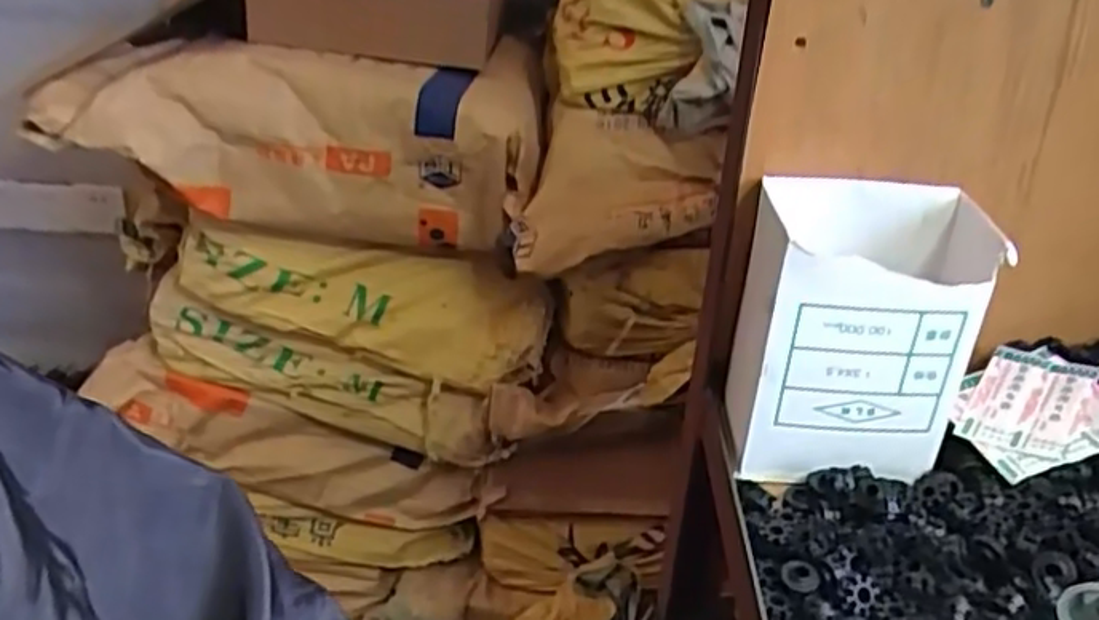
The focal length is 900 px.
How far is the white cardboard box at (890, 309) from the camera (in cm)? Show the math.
Opposite edges: (878, 181), (878, 476)
Actual size ~ 17.3 cm
Apparent size = 476 - 181 = 295 px
Depth = focal length * actual size / apparent size = 900 * 17.3 / 295 = 52.8 cm
